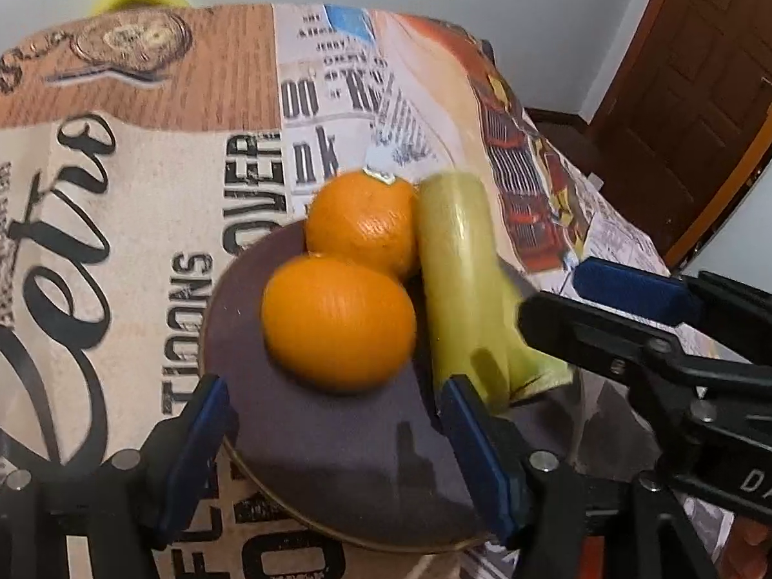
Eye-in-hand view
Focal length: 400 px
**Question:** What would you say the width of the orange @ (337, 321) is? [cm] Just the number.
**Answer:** 6

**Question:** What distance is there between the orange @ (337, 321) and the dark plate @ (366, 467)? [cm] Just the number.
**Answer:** 6

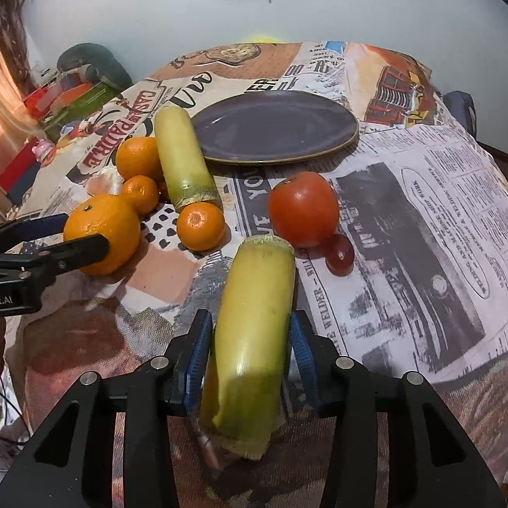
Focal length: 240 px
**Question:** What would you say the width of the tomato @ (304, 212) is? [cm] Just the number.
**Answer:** 5

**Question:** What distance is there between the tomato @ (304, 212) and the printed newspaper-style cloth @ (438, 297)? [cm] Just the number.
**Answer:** 11

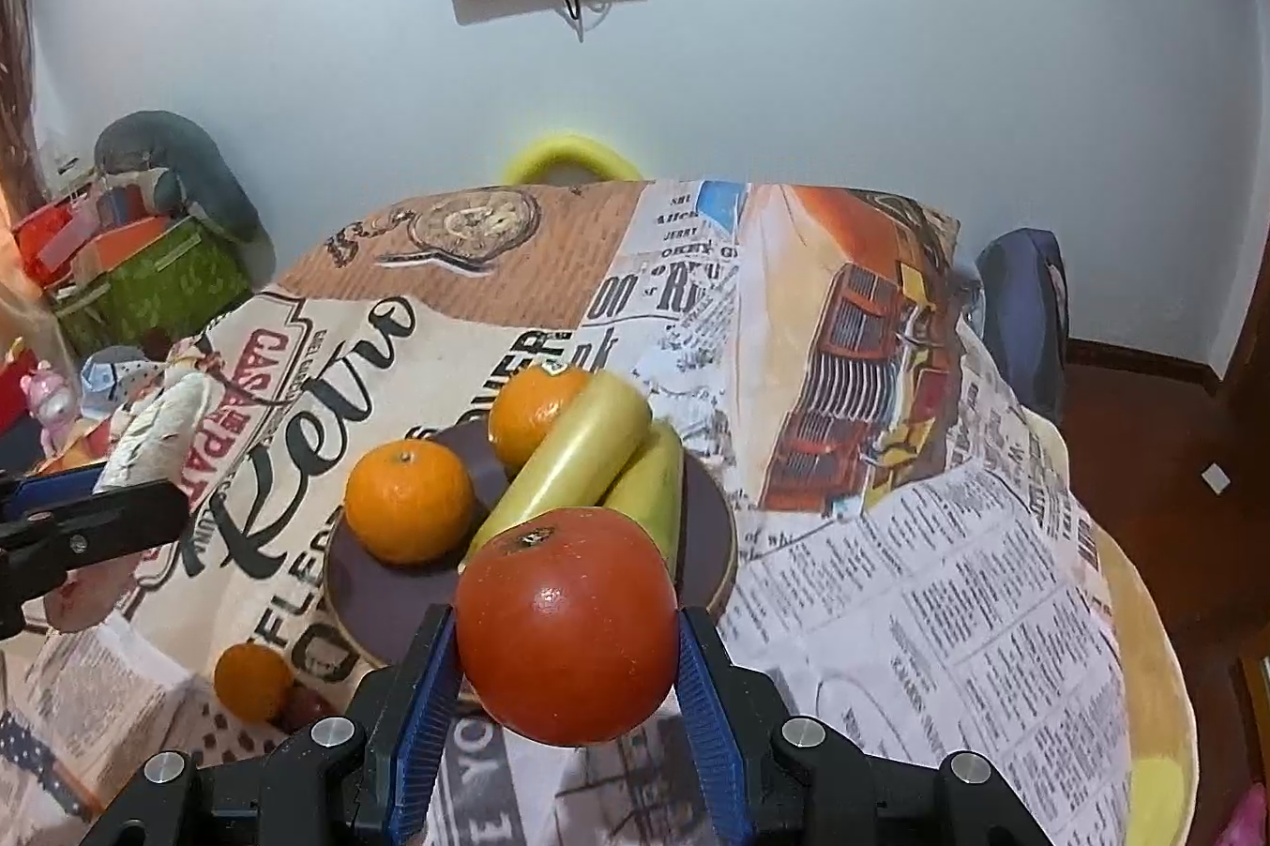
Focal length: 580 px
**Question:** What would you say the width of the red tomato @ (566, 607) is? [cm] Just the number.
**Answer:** 4

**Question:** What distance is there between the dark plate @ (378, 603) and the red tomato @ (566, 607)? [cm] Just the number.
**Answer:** 18

